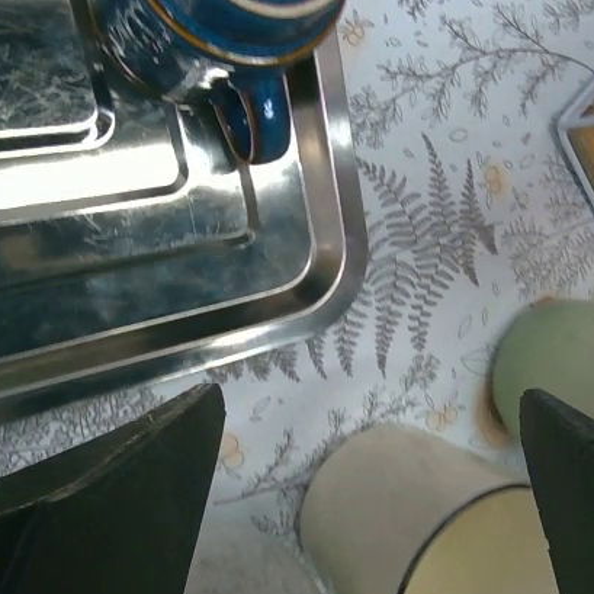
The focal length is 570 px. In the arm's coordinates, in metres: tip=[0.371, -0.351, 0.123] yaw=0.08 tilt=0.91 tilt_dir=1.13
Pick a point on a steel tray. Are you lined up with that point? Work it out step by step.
Steel tray: pixel (141, 251)
Where the gripper would land if it went straight down: (252, 352)
Offset right in the picture ≈ -0.038 m
Offset up in the picture ≈ 0.038 m
Picture right, in the arm's axes = (cos(yaw), sin(yaw)) = (cos(0.08), sin(0.08)) = (0.997, 0.080)
Picture up, in the arm's axes = (-sin(yaw), cos(yaw)) = (-0.080, 0.997)
Move = offset right × picture right + offset up × picture up = -0.038 × (0.997, 0.080) + 0.038 × (-0.080, 0.997) = (-0.041, 0.035) m
New position = tip + move = (0.371, -0.351) + (-0.041, 0.035) = (0.330, -0.316) m
Length of the move = √((-0.041)² + 0.035²) = 0.054 m
Lined up (within 0.02 m)? 0.054 ≥ 0.02, so no
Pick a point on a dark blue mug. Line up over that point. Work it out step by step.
Dark blue mug: pixel (214, 37)
Where the gripper would land if it went straight down: (252, 352)
Offset right in the picture ≈ -0.031 m
Offset up in the picture ≈ 0.093 m
Picture right, in the arm's axes = (cos(yaw), sin(yaw)) = (cos(0.08), sin(0.08)) = (0.997, 0.080)
Picture up, in the arm's axes = (-sin(yaw), cos(yaw)) = (-0.080, 0.997)
Move = offset right × picture right + offset up × picture up = -0.031 × (0.997, 0.080) + 0.093 × (-0.080, 0.997) = (-0.038, 0.090) m
New position = tip + move = (0.371, -0.351) + (-0.038, 0.090) = (0.333, -0.261) m
Length of the move = √((-0.038)² + 0.090²) = 0.098 m
Already lined up (within 0.02 m)? 0.098 ≥ 0.02, so no
